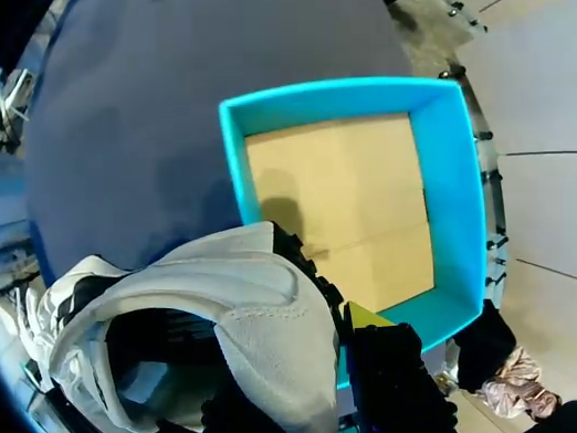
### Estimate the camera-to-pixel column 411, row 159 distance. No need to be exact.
36 cm

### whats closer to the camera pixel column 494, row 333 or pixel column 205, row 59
pixel column 205, row 59

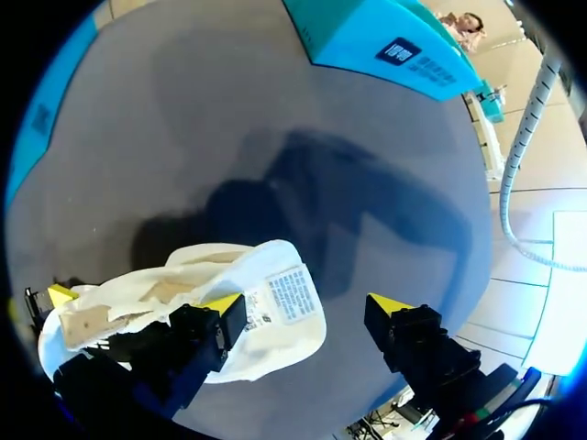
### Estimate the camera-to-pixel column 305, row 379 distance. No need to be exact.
19 cm

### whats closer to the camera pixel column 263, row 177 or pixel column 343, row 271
pixel column 263, row 177

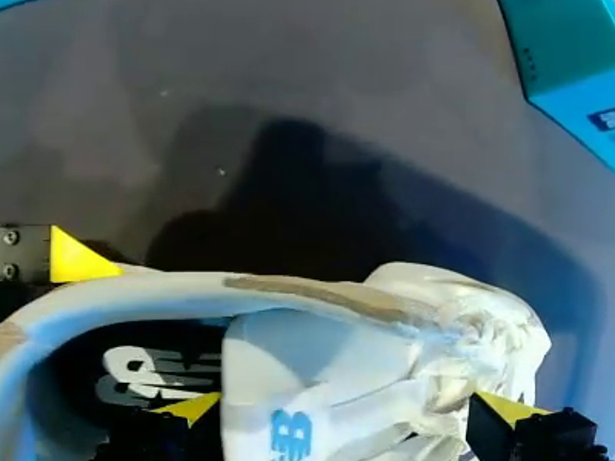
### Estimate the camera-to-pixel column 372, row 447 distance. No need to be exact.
9 cm

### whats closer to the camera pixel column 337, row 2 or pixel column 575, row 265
pixel column 337, row 2

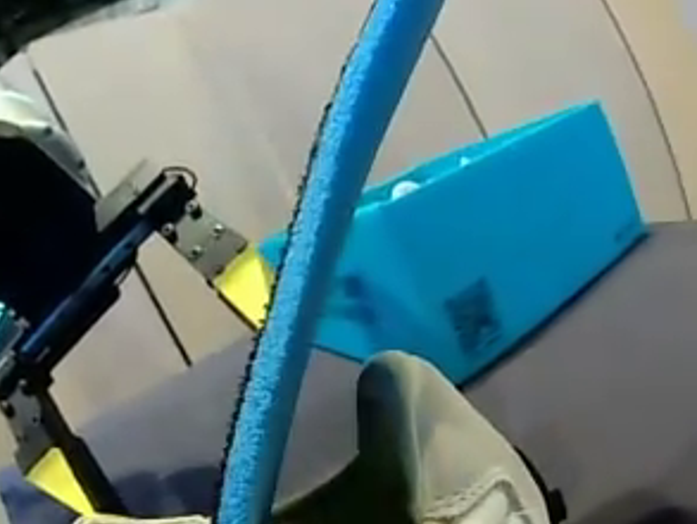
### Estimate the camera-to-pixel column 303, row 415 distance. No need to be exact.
42 cm

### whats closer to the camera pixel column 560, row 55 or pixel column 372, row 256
pixel column 372, row 256

